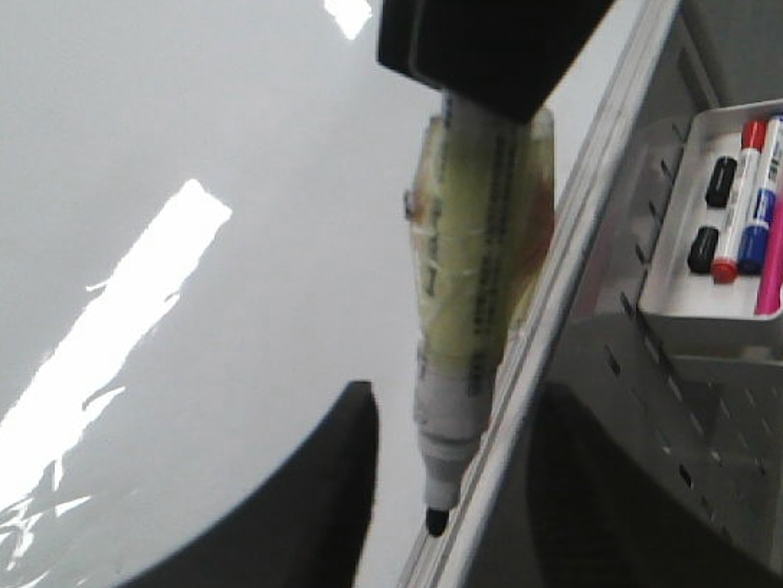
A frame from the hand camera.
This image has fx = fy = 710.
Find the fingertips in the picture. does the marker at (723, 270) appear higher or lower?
higher
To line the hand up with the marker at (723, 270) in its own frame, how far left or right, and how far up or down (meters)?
0.178 right; 0.112 down
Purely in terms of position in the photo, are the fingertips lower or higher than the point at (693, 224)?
lower
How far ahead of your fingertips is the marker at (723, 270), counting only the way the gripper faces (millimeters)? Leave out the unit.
320
